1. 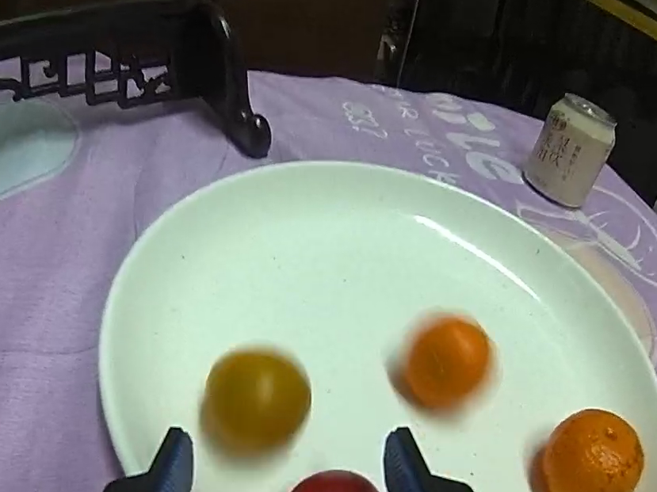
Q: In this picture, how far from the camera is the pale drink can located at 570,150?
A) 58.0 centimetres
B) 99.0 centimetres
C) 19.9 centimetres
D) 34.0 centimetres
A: D
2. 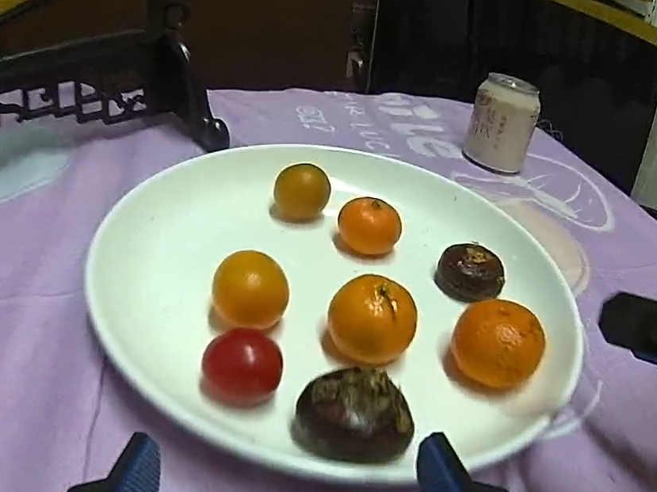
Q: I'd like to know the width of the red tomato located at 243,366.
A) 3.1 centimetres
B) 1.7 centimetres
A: A
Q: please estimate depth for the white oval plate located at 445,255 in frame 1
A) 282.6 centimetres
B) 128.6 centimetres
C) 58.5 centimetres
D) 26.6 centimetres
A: D
